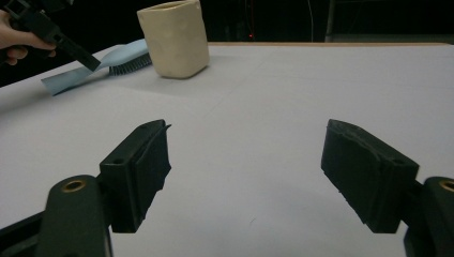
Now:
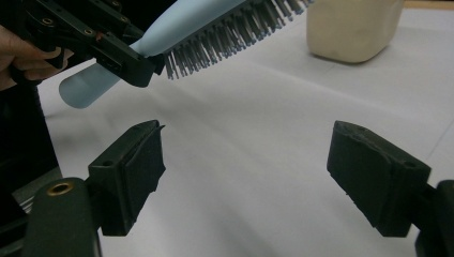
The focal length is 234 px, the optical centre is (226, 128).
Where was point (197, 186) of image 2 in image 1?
[50, 165]
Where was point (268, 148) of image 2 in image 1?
[111, 133]
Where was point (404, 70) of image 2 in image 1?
[212, 78]
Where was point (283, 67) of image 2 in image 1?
[138, 87]
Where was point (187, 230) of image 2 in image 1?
[34, 190]
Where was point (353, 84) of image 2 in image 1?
[180, 89]
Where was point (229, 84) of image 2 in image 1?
[94, 102]
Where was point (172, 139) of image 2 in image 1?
[35, 144]
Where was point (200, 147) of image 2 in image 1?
[59, 143]
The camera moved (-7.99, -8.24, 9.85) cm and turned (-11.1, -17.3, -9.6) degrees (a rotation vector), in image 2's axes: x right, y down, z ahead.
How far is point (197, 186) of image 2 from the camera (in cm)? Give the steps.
Same point in image 1: (50, 165)
Lens distortion: small
With the camera's turn undone = (50, 165) rotated by (11.1, 17.3, 9.6) degrees = (143, 97)
Parallax in y = 97 - 186 = -89 px
Pixels from centre = 97 - 128 = -31 px
Depth = (focal length * move down - pixels from centre * move ahead) / parallax = (234 * (-8.24) - (-31) * 9.85) / (-89) = (-1928.16 - (-305.35)) / (-89) = -1622.81 / (-89) = 18.2 cm
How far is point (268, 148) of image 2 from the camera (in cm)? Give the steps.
Same point in image 1: (111, 133)
Lens distortion: small
With the camera's turn undone = (111, 133) rotated by (11.1, 17.3, 9.6) degrees = (192, 76)
Parallax in x = 192 - 268 = -76 px
Pixels from centre = 192 - 226 = -34 px
Depth = (focal length * move right - pixels from centre * move ahead) / parallax = (234 * (-7.99) - (-34) * 9.85) / (-76) = (-1869.66 - (-334.9)) / (-76) = -1534.76 / (-76) = 20.2 cm
